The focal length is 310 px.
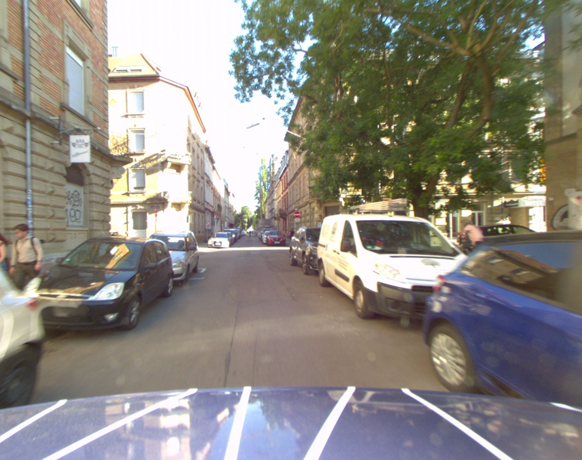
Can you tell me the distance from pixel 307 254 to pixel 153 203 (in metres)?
19.1

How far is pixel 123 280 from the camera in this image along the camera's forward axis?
486 centimetres

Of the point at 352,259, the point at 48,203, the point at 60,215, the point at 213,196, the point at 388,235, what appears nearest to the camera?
the point at 352,259

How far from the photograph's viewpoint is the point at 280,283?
9519 mm

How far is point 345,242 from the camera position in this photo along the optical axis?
6672 millimetres

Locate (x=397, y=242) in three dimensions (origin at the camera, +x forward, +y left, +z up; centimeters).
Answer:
(697, -220, -28)

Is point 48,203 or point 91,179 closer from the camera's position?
point 48,203

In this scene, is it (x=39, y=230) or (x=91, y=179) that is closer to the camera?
(x=39, y=230)

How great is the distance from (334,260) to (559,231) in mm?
13666

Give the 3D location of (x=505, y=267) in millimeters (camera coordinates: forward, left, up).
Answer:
(2674, -1634, -298)

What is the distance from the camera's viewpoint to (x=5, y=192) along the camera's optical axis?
6485 mm

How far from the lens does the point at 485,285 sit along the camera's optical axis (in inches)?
109

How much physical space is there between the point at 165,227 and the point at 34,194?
18207 millimetres

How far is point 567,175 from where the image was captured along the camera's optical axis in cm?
1509

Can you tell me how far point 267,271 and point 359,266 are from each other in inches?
280

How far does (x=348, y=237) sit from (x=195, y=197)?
28.5 meters

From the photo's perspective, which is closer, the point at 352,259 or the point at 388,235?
the point at 352,259

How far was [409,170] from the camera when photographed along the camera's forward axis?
36.8 ft

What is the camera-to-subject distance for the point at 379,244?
694cm

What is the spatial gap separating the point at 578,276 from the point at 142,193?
87.9 ft

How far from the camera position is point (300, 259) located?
11.3 m

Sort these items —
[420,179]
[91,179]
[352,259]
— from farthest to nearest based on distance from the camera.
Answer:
1. [420,179]
2. [91,179]
3. [352,259]

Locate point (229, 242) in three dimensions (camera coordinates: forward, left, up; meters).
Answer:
(27.21, 5.74, -1.15)
